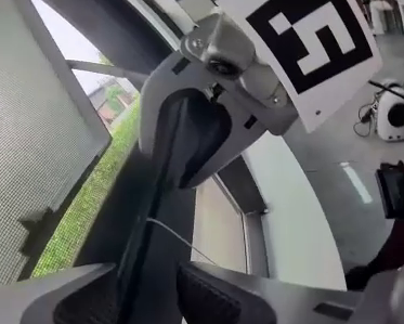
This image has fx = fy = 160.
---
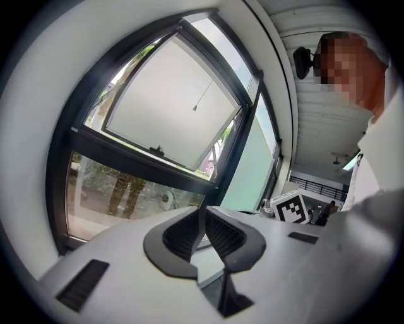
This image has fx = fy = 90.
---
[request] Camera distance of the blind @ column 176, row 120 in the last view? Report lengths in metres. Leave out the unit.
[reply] 0.656
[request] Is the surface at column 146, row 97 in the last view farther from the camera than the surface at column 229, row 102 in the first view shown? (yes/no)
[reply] yes
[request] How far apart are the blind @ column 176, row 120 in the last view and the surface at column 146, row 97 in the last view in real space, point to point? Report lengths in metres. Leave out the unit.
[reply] 0.258
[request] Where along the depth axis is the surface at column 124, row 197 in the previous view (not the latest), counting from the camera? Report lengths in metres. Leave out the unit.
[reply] 0.113
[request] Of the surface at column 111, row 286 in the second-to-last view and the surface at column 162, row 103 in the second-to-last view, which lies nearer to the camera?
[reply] surface at column 111, row 286 in the second-to-last view
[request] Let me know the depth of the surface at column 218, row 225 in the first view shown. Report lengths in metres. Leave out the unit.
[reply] 0.691
